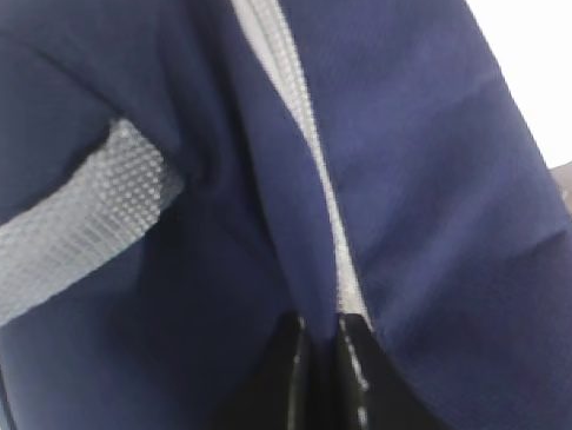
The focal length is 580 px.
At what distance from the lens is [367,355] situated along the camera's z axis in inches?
3.83

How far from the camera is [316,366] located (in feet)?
0.344

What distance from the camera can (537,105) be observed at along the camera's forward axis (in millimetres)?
406

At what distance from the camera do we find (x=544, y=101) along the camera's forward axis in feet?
1.341

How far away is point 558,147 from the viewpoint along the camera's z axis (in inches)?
15.94

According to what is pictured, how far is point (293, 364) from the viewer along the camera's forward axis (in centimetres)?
9.5

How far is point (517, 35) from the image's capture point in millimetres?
410

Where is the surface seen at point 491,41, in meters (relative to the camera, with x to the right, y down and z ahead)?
(0.144, -0.121, 0.399)

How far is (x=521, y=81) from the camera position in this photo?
15.91 inches

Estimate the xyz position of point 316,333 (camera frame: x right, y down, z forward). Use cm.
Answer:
(0.6, 2.2, 10.8)

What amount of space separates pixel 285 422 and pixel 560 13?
1.466ft

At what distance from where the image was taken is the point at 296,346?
0.101 m

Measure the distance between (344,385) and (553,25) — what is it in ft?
1.376

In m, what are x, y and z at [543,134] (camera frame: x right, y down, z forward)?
(0.181, -0.056, 0.402)
